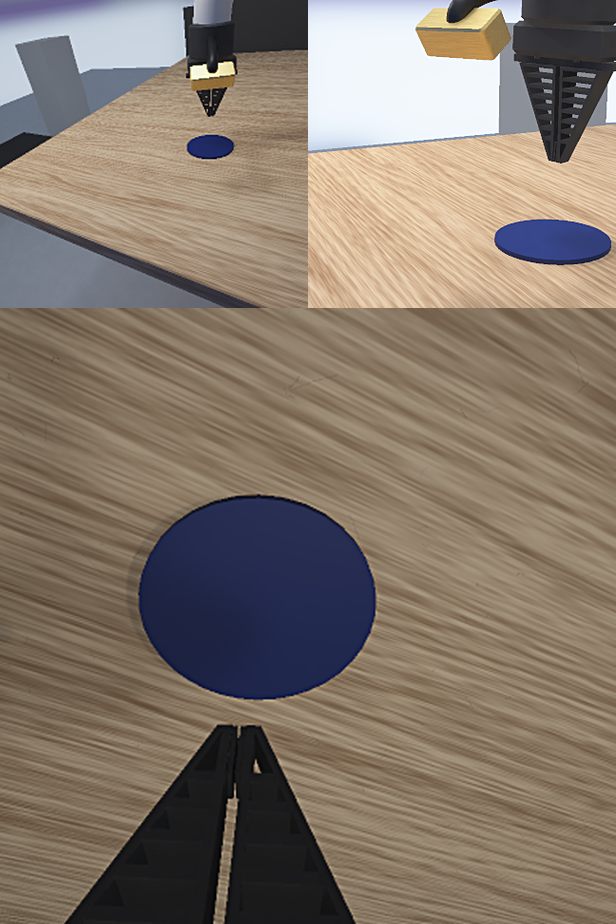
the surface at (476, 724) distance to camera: 23.0 centimetres
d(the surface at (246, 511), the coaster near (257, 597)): 3.5 centimetres
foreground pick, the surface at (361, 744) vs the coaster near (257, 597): the coaster near (257, 597)
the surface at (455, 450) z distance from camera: 15.6 centimetres
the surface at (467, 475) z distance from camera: 16.2 centimetres
